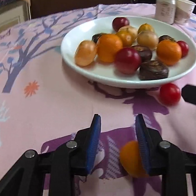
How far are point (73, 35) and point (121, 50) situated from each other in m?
0.13

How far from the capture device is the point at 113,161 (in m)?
0.14

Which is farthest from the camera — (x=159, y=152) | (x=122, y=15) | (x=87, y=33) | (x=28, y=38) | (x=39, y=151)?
(x=122, y=15)

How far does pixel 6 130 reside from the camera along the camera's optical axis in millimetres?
169

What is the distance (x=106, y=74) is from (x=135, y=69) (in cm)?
4.6

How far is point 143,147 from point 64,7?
1144 millimetres

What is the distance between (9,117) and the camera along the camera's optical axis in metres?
0.18

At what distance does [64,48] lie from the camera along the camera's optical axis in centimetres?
22.1

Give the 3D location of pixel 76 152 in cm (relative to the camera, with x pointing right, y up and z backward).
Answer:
(-1.3, -3.3, -7.9)

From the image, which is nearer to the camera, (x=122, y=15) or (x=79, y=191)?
(x=79, y=191)

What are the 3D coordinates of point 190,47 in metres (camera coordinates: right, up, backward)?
(0.174, 0.093, -0.209)

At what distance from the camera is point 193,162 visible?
0.200ft

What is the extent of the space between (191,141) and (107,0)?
3.703 ft

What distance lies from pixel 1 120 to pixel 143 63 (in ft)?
0.77

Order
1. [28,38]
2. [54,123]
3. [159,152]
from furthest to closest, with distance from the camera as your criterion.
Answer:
[28,38] → [54,123] → [159,152]

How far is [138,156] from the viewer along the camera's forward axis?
0.332 feet

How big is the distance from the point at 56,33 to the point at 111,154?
0.34m

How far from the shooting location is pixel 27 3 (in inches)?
31.32

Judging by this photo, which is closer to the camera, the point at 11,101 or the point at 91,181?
the point at 91,181

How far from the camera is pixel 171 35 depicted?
0.26 m

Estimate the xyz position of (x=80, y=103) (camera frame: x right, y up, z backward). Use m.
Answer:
(-0.023, -0.008, -0.188)

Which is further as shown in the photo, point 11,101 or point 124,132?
point 11,101

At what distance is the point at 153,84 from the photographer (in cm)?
15.6
